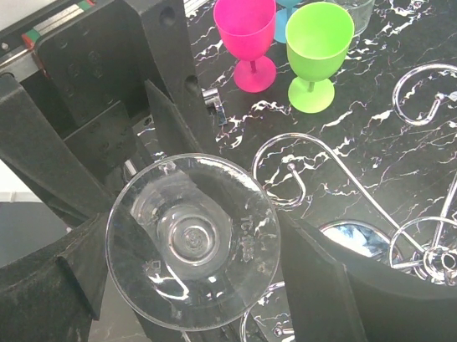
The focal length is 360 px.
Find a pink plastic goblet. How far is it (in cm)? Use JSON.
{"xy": [243, 11], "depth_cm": 51.0}
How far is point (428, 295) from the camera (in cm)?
6.2
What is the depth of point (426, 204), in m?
0.523
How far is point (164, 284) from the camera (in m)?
0.142
